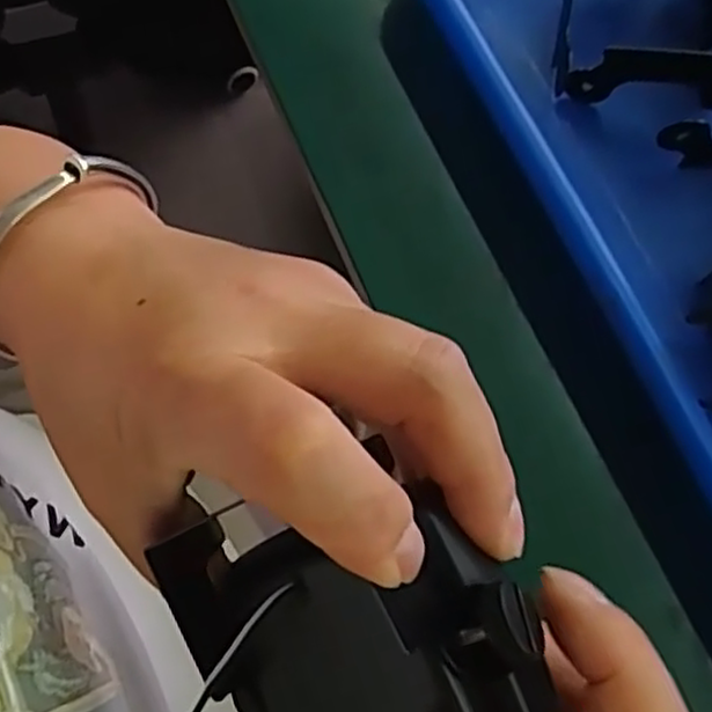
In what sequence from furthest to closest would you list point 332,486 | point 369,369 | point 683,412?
point 683,412 → point 369,369 → point 332,486

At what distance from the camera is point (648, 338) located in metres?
0.243

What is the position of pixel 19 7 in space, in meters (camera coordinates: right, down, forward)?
(-0.263, -0.272, 0.622)

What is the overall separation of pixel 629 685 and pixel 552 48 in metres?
0.230

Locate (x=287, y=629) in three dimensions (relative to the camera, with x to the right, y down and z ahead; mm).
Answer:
(-16, 64, 188)

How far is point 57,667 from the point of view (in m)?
0.205

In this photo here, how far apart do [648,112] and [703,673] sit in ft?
0.609

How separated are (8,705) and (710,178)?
267 millimetres

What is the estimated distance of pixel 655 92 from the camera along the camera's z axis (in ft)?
0.937

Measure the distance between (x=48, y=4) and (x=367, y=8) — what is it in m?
0.421

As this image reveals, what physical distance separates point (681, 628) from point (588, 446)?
61mm

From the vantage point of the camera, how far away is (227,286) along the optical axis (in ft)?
0.560

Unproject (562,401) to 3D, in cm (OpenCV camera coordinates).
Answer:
(6.8, 1.5, 27.0)

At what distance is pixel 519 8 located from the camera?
308mm

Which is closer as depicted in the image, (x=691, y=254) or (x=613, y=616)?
(x=613, y=616)

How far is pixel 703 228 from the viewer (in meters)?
0.279

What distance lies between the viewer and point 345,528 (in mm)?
140

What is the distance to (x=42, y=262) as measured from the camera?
0.193m

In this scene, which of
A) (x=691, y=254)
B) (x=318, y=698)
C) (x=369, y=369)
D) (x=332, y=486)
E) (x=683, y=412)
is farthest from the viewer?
(x=691, y=254)

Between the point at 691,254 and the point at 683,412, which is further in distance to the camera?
the point at 691,254

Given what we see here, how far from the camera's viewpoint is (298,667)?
7.41 inches

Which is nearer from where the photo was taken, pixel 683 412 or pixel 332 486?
pixel 332 486

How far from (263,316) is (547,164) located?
0.435ft
